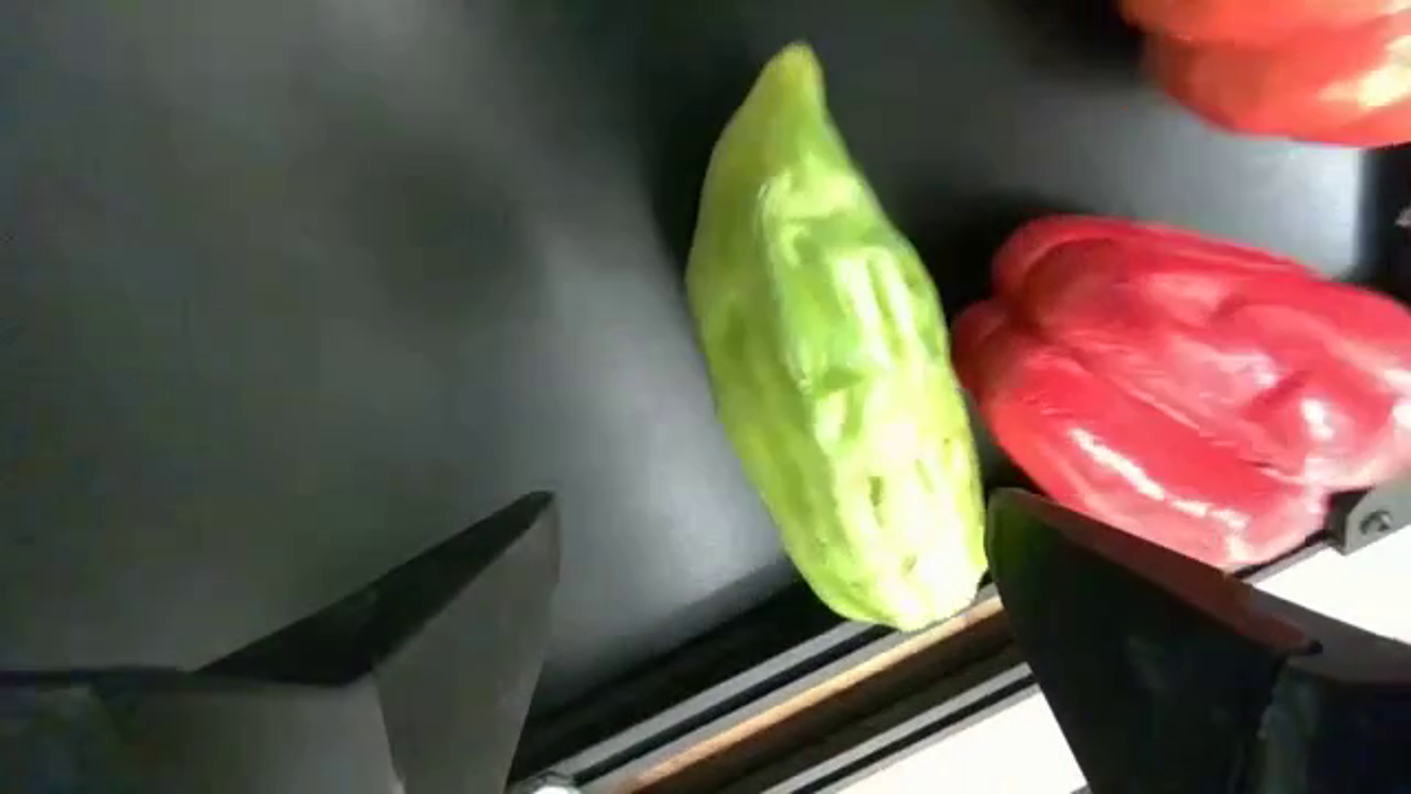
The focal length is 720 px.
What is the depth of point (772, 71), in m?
0.125
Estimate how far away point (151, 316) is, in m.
0.141
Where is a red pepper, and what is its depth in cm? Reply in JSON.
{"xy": [1193, 431], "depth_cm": 14.2}
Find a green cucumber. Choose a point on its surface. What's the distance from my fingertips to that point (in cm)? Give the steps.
Where the fingertips would meet: pixel (786, 521), depth ≈ 10.9 cm
Green cucumber: pixel (838, 420), depth ≈ 12.8 cm
Forward = object depth − fingertip depth = 12.8 − 10.9 = 1.9 cm
Right of the fingertips ≈ 1.1 cm
Down from the fingertips ≈ -1.5 cm
Distance = √(forward² + right² + down²) = √(1.9² + 1.1² + (-1.5)²) = 2.7 cm
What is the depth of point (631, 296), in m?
0.161
